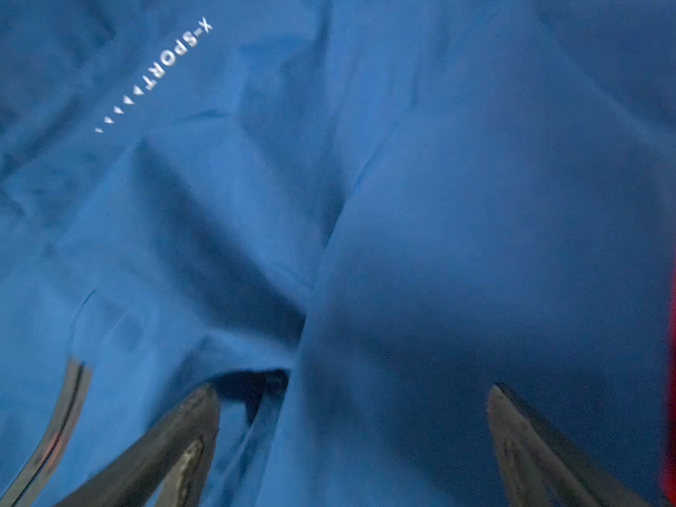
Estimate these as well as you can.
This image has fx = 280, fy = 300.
**Question:** From where this photo was taken, how far away is the spot at (372, 139)? Answer in a sentence.
**Answer:** The estimated depth of the spot at (372, 139) from the camera is 13.9 centimeters.

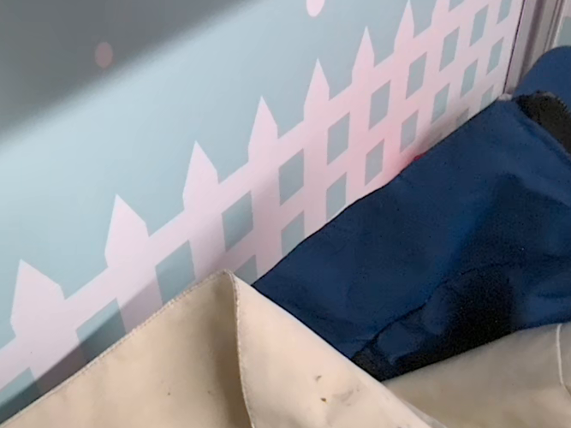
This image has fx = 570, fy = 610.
**Question:** From where this photo was taken, how far away is the spot at (524, 321)? Answer in a sentence.
**Answer:** The estimated depth of the spot at (524, 321) from the camera is 27.2 centimeters.

